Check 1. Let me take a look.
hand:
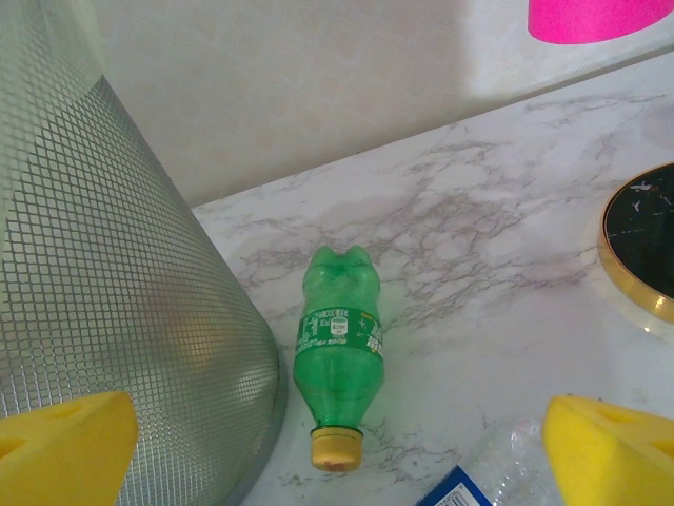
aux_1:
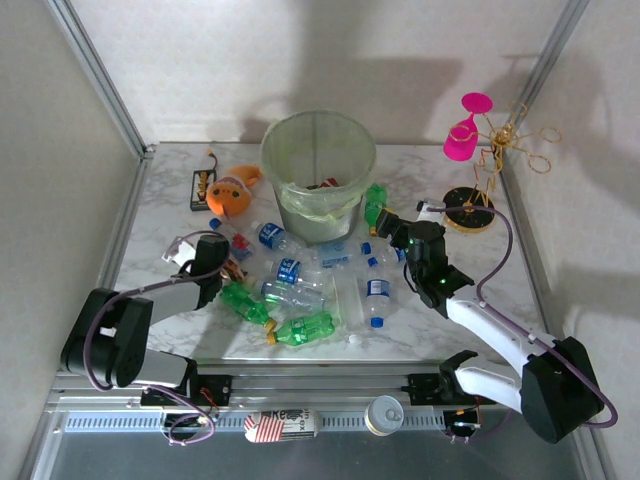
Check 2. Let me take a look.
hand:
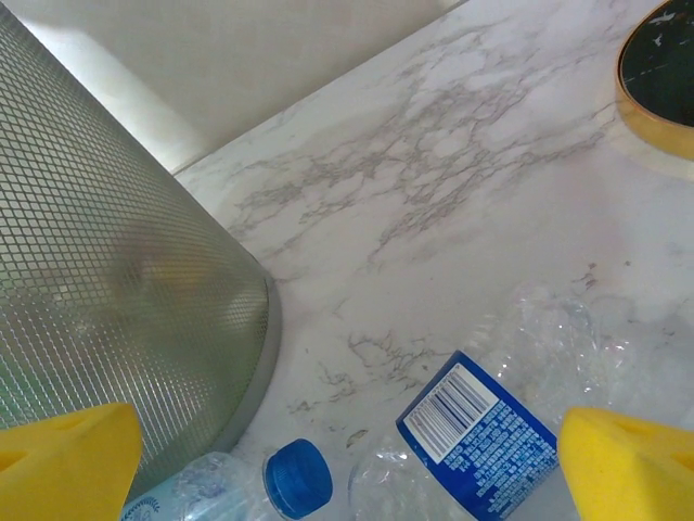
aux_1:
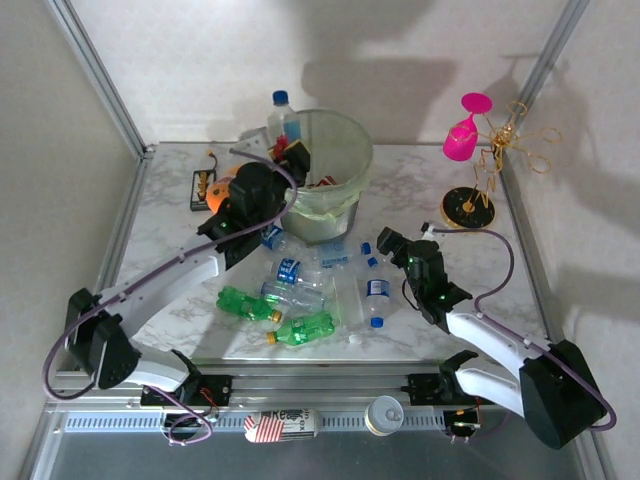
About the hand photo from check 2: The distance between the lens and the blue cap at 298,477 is 19.3cm.
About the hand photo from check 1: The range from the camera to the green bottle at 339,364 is 25.8cm.
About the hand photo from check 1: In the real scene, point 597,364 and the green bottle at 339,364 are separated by 16.4cm, point to point.
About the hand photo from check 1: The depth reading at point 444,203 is 40.4cm.
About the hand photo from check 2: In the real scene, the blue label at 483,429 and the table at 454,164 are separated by 21.2cm, point to point.
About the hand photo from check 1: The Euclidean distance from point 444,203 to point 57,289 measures 33.2cm.
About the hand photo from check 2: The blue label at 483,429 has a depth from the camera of 15.4cm.
